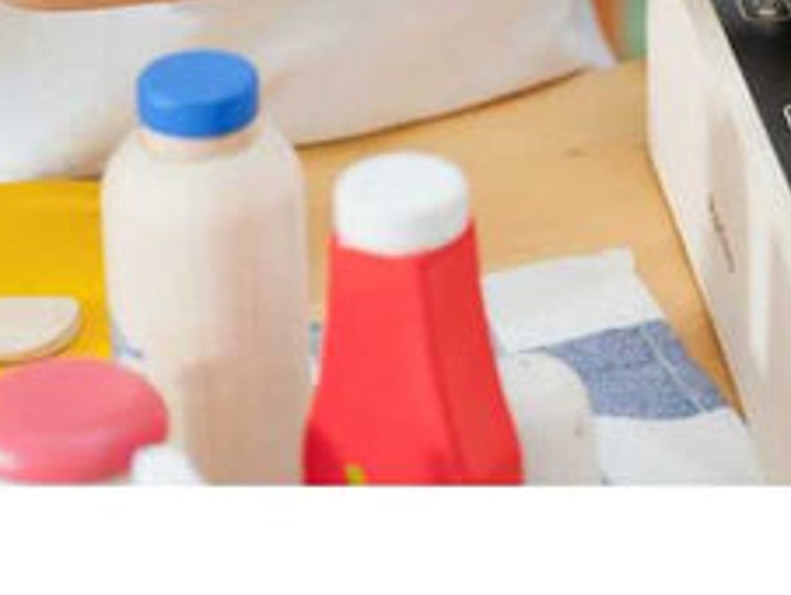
[INFO] the toy milk bottle seen at (211,267) grip opening: 4.2 cm
[INFO] deeper of the striped cloth napkin and the red ketchup bottle seen at (407,337): the striped cloth napkin
